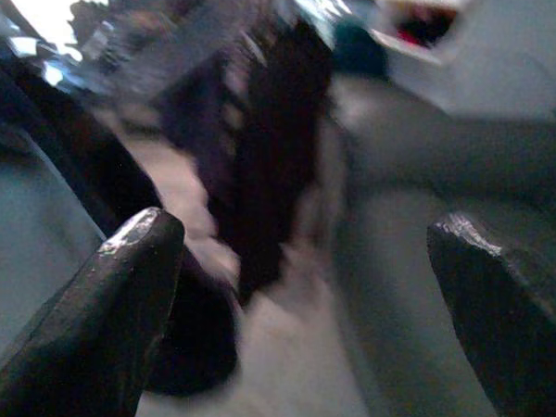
The camera sees the point at <323, 253> at a depth of 0.85 m.
Measured from the camera, the point at <307, 391> is 0.85 m away.
Straight-line distance, the point at <520, 395> to the point at <323, 253>: 0.78 m.
The camera is separated from the point at <373, 168> by 0.76 m.
Judging by eye, the point at <152, 331> is 0.08 m from the camera.
The point at <271, 372> has a depth from the camera of 0.88 m.
The distance from the camera to the point at <520, 395> comes out to 0.07 m.
